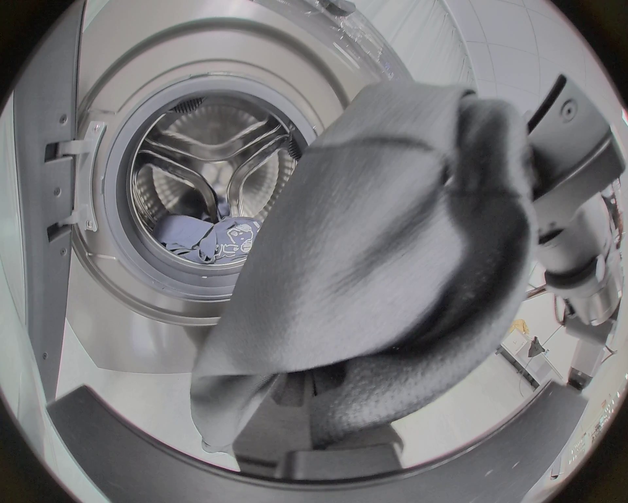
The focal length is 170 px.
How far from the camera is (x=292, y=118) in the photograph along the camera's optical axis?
0.612 ft

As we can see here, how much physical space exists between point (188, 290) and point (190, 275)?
40 mm

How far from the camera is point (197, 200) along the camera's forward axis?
0.443 meters

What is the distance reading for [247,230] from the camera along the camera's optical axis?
0.444m

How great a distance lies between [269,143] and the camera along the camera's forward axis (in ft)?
1.465

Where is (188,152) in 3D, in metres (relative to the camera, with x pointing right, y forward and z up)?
(-0.321, 0.335, 0.250)

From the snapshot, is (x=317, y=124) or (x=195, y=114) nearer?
(x=317, y=124)

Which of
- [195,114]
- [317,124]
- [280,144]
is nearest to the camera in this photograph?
[317,124]

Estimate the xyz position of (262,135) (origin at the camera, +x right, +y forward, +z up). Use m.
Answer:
(-0.150, 0.423, 0.332)

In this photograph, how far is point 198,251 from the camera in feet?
0.958

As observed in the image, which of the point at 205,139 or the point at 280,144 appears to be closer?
the point at 205,139

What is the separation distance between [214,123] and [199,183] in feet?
0.546

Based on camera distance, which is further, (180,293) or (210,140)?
(210,140)

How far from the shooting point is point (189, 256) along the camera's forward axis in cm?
28.9

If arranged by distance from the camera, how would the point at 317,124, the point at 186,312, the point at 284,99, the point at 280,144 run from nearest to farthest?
the point at 284,99 → the point at 317,124 → the point at 186,312 → the point at 280,144

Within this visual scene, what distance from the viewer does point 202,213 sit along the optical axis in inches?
18.58

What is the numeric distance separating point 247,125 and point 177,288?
0.443 m

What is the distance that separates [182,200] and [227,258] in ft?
0.767

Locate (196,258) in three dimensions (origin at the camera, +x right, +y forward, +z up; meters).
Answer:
(-0.232, 0.294, -0.015)

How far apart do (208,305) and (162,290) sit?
85 mm

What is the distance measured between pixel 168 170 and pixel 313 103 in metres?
0.411

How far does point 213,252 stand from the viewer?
363mm

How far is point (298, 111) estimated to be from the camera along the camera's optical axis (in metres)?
0.185
